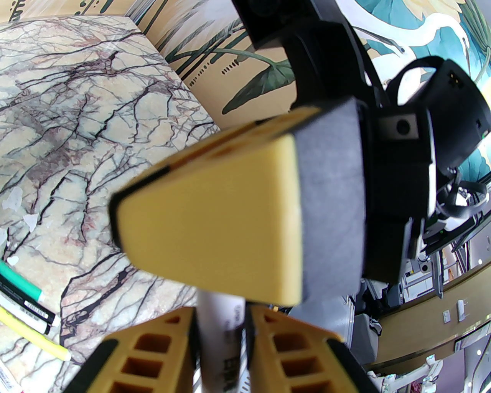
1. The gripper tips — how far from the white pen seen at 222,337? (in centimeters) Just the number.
2.0
